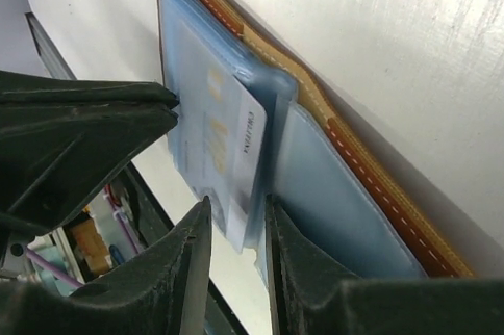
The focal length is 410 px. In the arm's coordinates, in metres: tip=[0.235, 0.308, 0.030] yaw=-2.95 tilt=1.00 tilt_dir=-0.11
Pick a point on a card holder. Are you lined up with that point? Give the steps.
Card holder: pixel (299, 166)
Where the gripper would land if lowered vertically: (247, 206)
Error right in the picture: about 0.022 m
Error up in the picture: about 0.029 m
Picture right, in the arm's axes = (cos(yaw), sin(yaw)) = (cos(-2.95), sin(-2.95)) = (-0.982, -0.190)
Picture up, in the arm's axes = (-sin(yaw), cos(yaw)) = (0.190, -0.982)
Move = error right * picture right + error up * picture up = 0.022 * (-0.982, -0.190) + 0.029 * (0.190, -0.982) = (-0.016, -0.033) m
Goal = tip + move = (0.235, 0.308) + (-0.016, -0.033) = (0.219, 0.275) m
Length of the move = sqrt((-0.016)^2 + (-0.033)^2) = 0.037 m
Lined up (within 0.02 m)? 0.037 >= 0.02, so no
